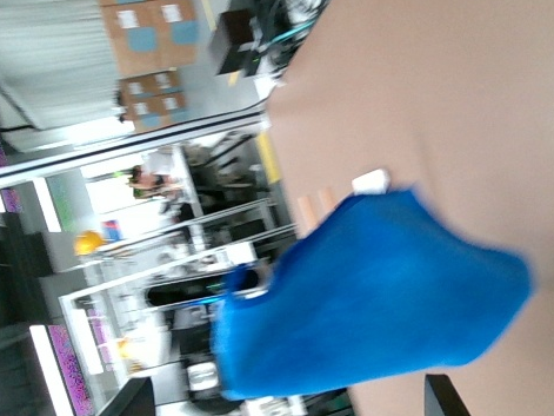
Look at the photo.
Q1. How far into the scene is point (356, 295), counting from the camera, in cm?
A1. The depth is 23.7 cm.

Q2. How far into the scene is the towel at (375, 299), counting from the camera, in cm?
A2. The depth is 23.7 cm.

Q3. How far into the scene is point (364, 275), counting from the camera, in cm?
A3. The depth is 23.8 cm.

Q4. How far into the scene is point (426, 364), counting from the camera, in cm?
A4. The depth is 24.4 cm.

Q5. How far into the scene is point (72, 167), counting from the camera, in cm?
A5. The depth is 119.8 cm.

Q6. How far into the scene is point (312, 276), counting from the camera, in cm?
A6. The depth is 24.0 cm.

